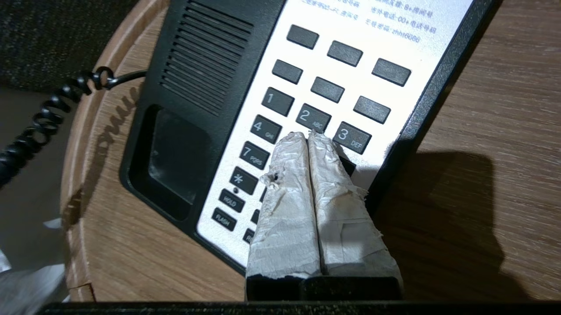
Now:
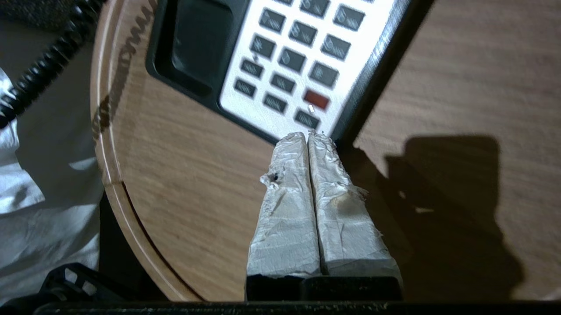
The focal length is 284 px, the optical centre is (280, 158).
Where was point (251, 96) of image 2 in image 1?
[231, 228]
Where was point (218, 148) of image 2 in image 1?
[197, 260]
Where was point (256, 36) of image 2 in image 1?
[238, 166]
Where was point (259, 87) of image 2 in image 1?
[240, 221]
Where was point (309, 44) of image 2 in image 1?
hidden
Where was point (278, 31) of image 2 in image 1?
[263, 166]
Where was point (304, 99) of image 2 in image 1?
hidden
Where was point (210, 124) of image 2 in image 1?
hidden
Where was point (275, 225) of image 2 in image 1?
on the gripper
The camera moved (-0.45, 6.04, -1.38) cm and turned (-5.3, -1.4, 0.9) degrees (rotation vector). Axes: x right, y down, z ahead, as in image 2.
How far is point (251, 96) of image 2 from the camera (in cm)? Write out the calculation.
Same point in image 1: (231, 228)
Lens distortion: small
Corrected for the turn = (231, 228) rotated by (5.3, 1.4, -0.9) degrees = (240, 201)
Parallax in y = 201 - 96 = 105 px
Pixels from centre = 201 - 158 = 43 px
Depth = (focal length * move down - pixels from centre * move ahead) / parallax = (284 * 6.04 - 43 * (-1.38)) / 105 = (1715.36 - (-59.34)) / 105 = 1774.7 / 105 = 16.9 cm
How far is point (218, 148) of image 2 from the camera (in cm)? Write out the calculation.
Same point in image 1: (197, 260)
Lens distortion: small
Corrected for the turn = (197, 260) rotated by (5.3, 1.4, -0.9) degrees = (208, 232)
Parallax in y = 232 - 148 = 84 px
Pixels from centre = 232 - 158 = 74 px
Depth = (focal length * move down - pixels from centre * move ahead) / parallax = (284 * 6.04 - 74 * (-1.38)) / 84 = (1715.36 - (-102.12)) / 84 = 1817.48 / 84 = 21.6 cm
